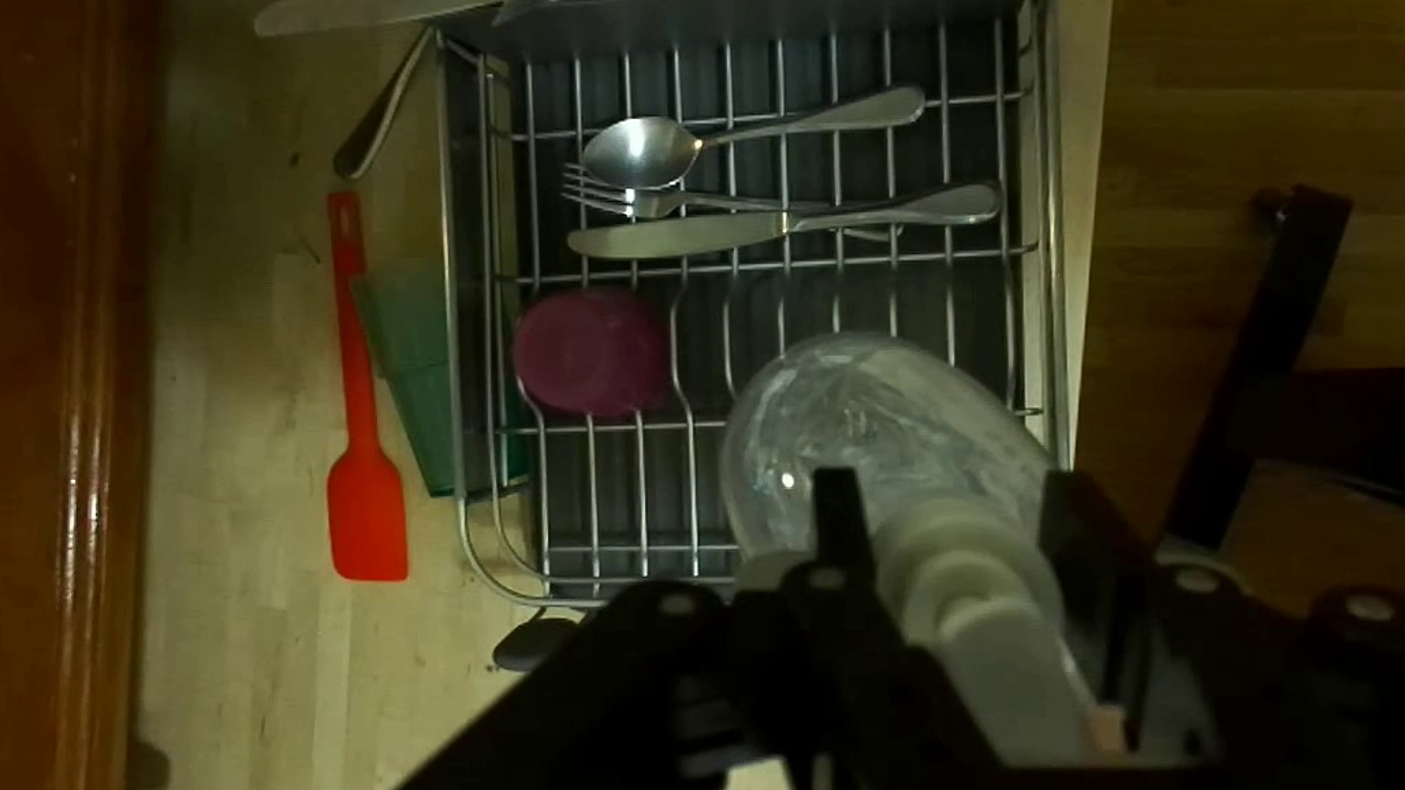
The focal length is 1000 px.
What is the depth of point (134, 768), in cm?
71.2
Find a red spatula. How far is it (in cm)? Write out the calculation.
Position in the image: (364, 488)
Opposite edges: (341, 192), (371, 579)
Span in the image = sqrt((371 - 341)^2 + (579 - 192)^2) = 388 px
Real span: about 25.9 cm
Distance = focal length * real span / span in the image = 1000 * 25.9 / 388 = 66.8 cm
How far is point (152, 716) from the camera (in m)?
0.708
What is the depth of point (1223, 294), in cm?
139.9
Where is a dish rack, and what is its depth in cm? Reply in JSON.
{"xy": [588, 522], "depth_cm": 60.4}
